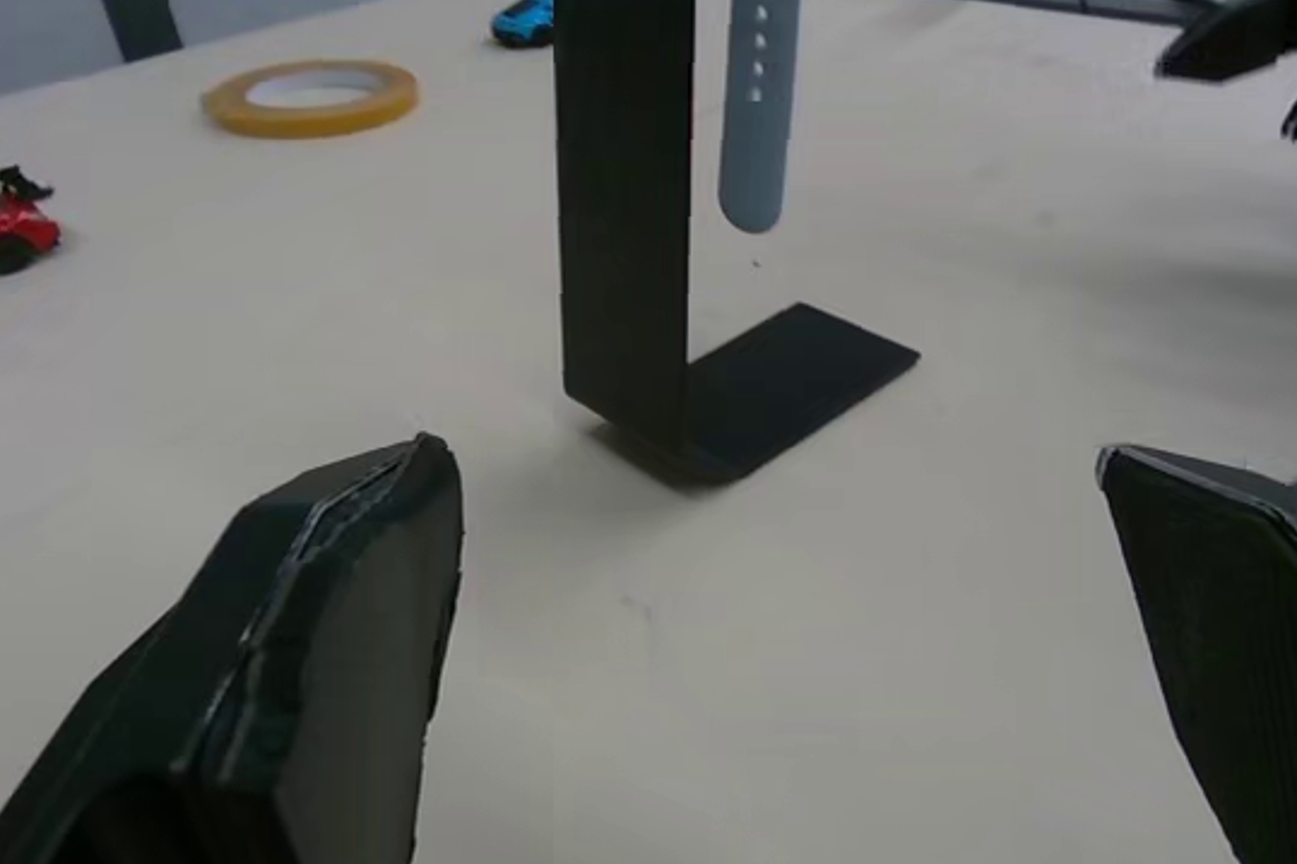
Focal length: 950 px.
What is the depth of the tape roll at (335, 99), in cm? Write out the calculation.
True span ≈ 12.1 cm
Endpoints: (203, 99), (417, 99)
Apparent span = 417 − 203 = 214 px
Distance = focal length × true span ÷ apparent span = 950 × 12.1 ÷ 214 = 53.7 cm
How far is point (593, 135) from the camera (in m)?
0.226
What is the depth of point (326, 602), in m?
0.062
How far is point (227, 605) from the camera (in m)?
0.063
